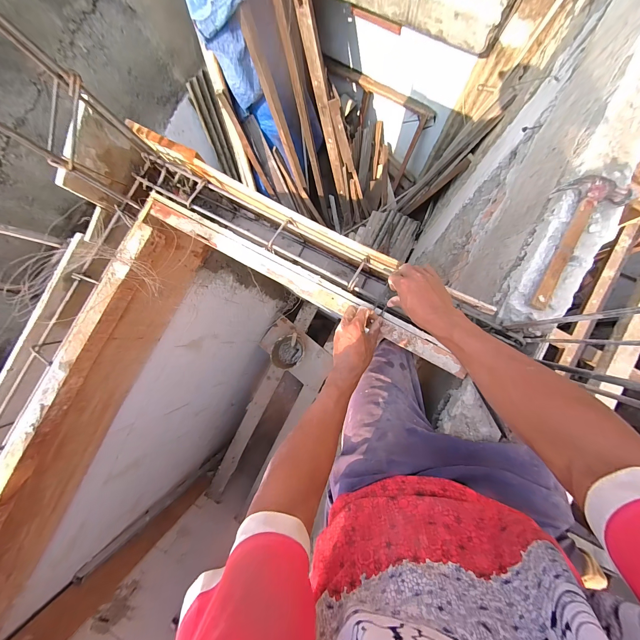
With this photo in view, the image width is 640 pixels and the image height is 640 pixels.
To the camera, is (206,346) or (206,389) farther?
(206,389)

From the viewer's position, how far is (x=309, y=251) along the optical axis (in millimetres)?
749

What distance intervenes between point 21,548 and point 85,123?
1.169 meters

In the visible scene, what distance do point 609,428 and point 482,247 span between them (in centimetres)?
68.3

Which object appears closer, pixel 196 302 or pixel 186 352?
pixel 196 302

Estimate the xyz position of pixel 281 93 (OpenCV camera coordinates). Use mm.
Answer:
(-321, -1879, 2293)

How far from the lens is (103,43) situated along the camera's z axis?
1.678 m

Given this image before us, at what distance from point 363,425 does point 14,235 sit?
2.424m

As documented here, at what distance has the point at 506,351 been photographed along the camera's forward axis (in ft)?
1.137

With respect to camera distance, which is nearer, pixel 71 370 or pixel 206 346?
pixel 71 370

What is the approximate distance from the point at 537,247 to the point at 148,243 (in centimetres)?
83.9

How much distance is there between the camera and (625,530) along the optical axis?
0.196 m

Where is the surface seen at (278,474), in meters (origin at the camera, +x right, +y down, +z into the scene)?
(-0.052, 0.192, 0.344)

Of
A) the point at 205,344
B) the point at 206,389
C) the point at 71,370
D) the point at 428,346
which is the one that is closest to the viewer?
the point at 428,346

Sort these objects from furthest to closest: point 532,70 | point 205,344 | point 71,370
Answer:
point 532,70, point 205,344, point 71,370

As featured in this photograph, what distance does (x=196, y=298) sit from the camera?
1053 mm

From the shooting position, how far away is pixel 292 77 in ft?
7.329

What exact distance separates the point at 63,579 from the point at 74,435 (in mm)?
876

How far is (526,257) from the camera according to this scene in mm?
567

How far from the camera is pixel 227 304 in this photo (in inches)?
53.11

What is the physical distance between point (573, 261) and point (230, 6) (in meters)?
2.379

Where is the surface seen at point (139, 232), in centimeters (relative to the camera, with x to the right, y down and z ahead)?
(-41.7, -20.4, 63.9)

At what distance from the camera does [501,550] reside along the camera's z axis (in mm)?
313
